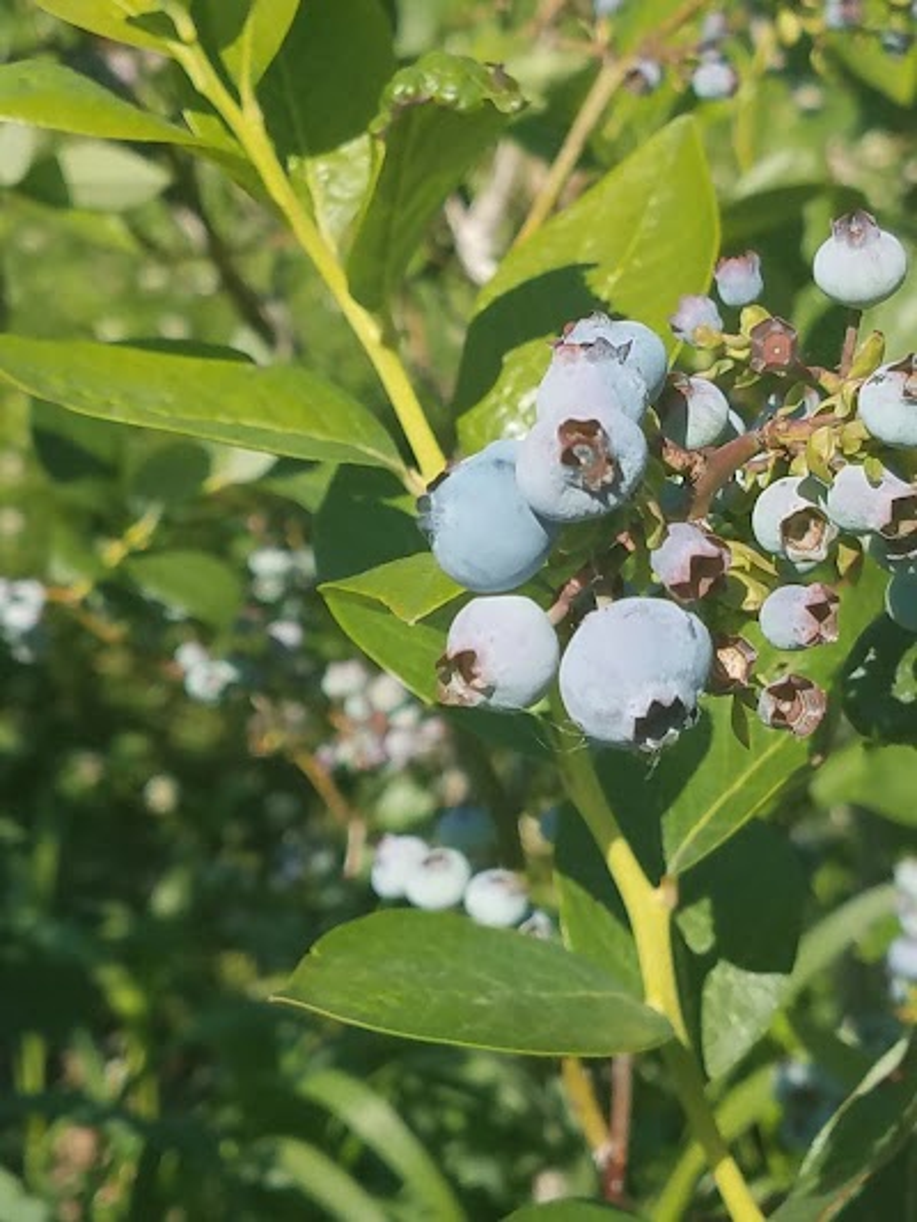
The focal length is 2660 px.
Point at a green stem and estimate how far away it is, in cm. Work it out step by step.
Position in the image: (659, 975)
Edge pixels: (581, 750), (741, 1218)
Size in the image = sqrt((741 - 581)^2 + (1218 - 750)^2) = 495 px
Real size: about 6.0 cm
Depth = focal length * real size / size in the image = 2660 * 6.0 / 495 = 32.2 cm
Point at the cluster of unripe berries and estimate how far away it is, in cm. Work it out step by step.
Position in the image: (455, 874)
Edge pixels: (379, 844), (549, 918)
Size in the image = sqrt((549 - 379)^2 + (918 - 844)^2) = 185 px
Real size: about 2.8 cm
Depth = focal length * real size / size in the image = 2660 * 2.8 / 185 = 40.3 cm
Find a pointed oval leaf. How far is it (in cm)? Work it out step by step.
Position in the image: (468, 989)
Edge pixels: (303, 961), (665, 1021)
Size in the image = sqrt((665 - 303)^2 + (1021 - 961)^2) = 367 px
Real size: about 4.2 cm
Depth = focal length * real size / size in the image = 2660 * 4.2 / 367 = 30.4 cm
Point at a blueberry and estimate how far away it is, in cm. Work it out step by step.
Position in the image: (636, 672)
Edge pixels: (588, 734), (684, 611)
Size in the image = sqrt((684 - 588)^2 + (734 - 611)^2) = 156 px
Real size: about 1.5 cm
Depth = focal length * real size / size in the image = 2660 * 1.5 / 156 = 25.6 cm
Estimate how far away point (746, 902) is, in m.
0.359
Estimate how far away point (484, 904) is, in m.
0.386
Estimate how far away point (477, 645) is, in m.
0.258
